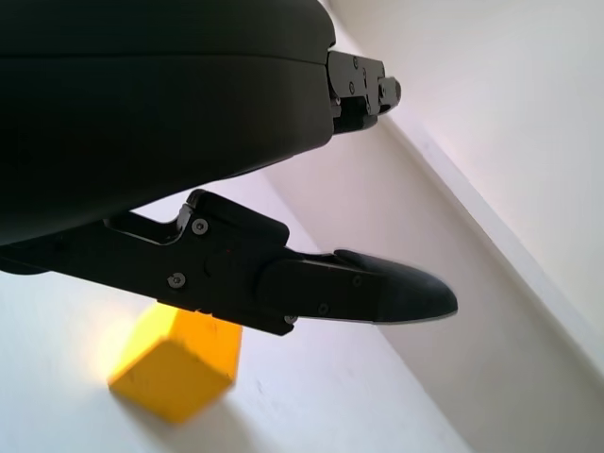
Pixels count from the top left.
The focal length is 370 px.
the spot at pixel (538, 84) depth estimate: 16 inches
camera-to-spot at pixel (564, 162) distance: 16 inches
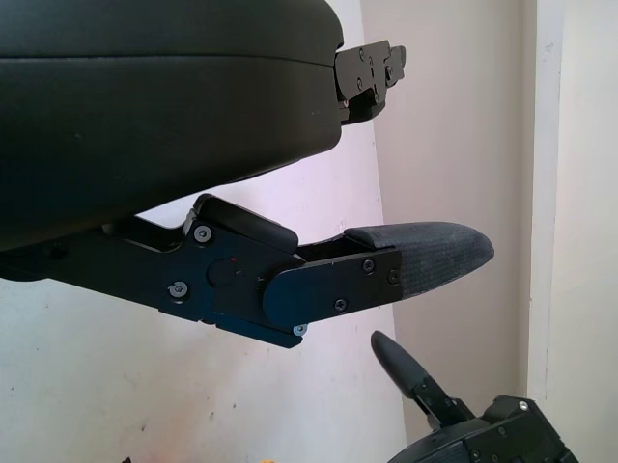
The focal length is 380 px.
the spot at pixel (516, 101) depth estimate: 17 inches
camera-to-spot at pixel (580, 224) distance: 19 inches
